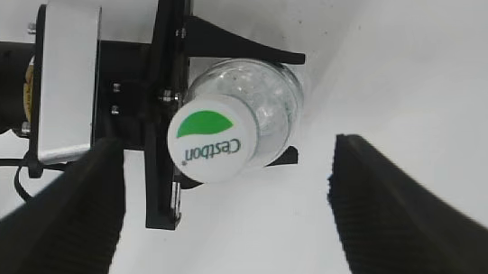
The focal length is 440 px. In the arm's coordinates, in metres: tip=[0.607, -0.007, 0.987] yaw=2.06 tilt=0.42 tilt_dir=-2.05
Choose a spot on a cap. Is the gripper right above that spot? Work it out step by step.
Cap: at (212, 139)
Where the gripper would land: (251, 141)
Error right in the picture ≈ -0.014 m
Error up in the picture ≈ 0.002 m
Picture right, in the arm's axes = (cos(yaw), sin(yaw)) = (cos(2.06), sin(2.06)) = (-0.470, 0.883)
Picture up, in the arm's axes = (-sin(yaw), cos(yaw)) = (-0.883, -0.470)
Move = error right × picture right + error up × picture up = -0.014 × (-0.470, 0.883) + 0.002 × (-0.883, -0.470) = (0.005, -0.013) m
Goal = tip + move = (0.607, -0.007) + (0.005, -0.013) = (0.612, -0.020) m
Distance to move = √(0.005² + (-0.013)²) = 0.014 m
Lined up (within 0.02 m)? 0.014 < 0.02, so yes
